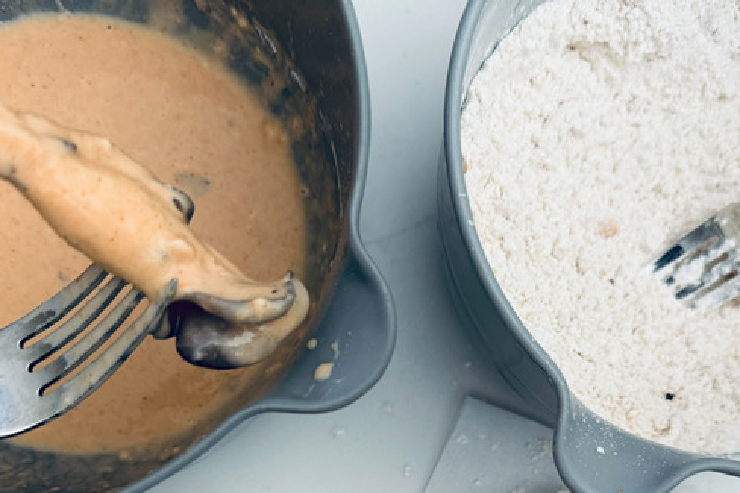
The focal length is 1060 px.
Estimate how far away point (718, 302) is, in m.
0.342
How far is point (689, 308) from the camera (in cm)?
34.1
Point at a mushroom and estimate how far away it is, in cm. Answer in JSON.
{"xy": [117, 220], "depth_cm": 27.8}
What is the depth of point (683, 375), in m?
0.340
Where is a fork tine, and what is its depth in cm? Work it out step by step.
Position in the image: (112, 354)
Edge pixels: (61, 404), (175, 292)
Span in the image = √((175 - 61)² + (404 - 292)²) = 160 px
Actual span ≈ 4.1 cm
Depth = focal length · actual span / span in the image = 1060 · 4.1 / 160 = 27.2 cm
